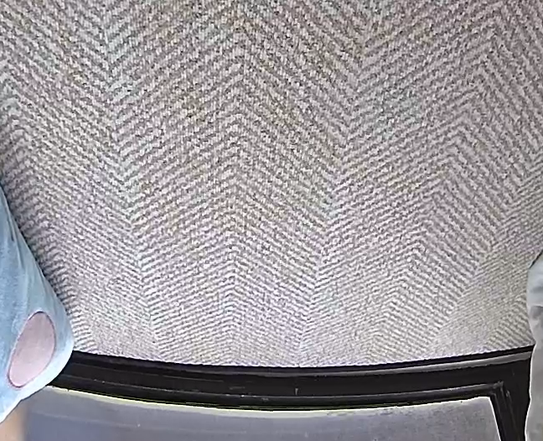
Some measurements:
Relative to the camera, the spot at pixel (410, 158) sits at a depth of 35.3 centimetres.
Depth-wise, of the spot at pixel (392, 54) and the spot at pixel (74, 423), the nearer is the spot at pixel (392, 54).
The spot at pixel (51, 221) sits 39.9 centimetres from the camera.
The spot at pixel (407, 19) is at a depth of 27.2 centimetres.
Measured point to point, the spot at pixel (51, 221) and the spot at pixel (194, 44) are 20.9 centimetres apart.
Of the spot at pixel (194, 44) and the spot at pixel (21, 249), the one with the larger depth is the spot at pixel (21, 249).
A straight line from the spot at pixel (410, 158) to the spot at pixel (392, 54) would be 8.9 centimetres long.
